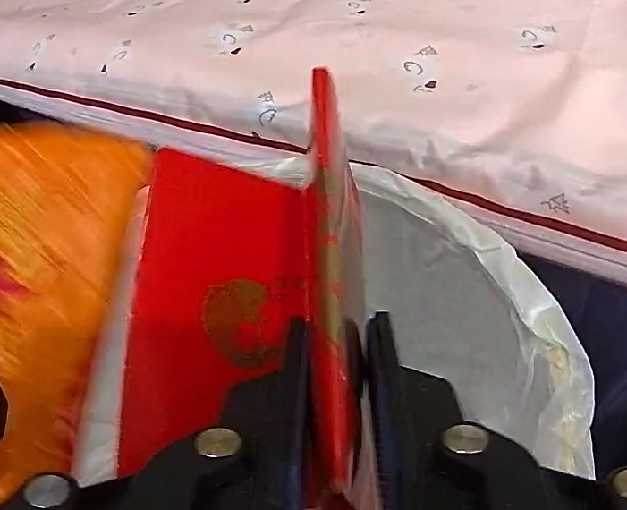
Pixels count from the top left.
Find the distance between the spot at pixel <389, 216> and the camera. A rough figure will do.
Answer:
Estimated at 10 inches.
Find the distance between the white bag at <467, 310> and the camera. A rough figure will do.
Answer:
Estimated at 10 inches.
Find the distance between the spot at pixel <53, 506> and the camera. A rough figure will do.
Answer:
Estimated at 3 inches.
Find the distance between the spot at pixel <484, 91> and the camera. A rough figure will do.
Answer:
Estimated at 10 inches.
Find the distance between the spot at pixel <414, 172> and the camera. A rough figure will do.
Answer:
Estimated at 9 inches.
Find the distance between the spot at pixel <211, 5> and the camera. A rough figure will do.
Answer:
Estimated at 15 inches.
